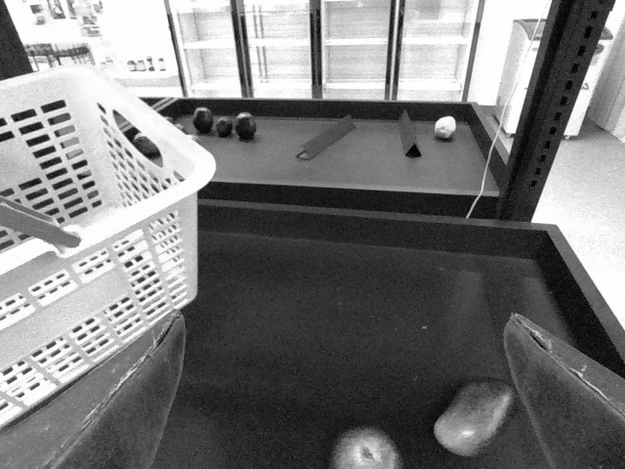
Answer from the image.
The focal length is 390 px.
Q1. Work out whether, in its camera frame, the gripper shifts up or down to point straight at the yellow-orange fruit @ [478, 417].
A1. Down.

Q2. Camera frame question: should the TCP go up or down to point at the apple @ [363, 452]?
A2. Down.

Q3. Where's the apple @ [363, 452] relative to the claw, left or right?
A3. Right.

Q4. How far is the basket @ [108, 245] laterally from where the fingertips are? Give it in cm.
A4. Left by 15.7 centimeters.

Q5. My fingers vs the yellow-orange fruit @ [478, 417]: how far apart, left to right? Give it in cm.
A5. Right by 17.7 centimeters.

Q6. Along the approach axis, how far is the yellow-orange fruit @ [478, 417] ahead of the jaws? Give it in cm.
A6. 20.0 centimeters.

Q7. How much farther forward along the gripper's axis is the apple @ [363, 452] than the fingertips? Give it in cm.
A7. 16.1 centimeters.

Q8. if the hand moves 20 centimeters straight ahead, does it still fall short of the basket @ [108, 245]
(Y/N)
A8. N.

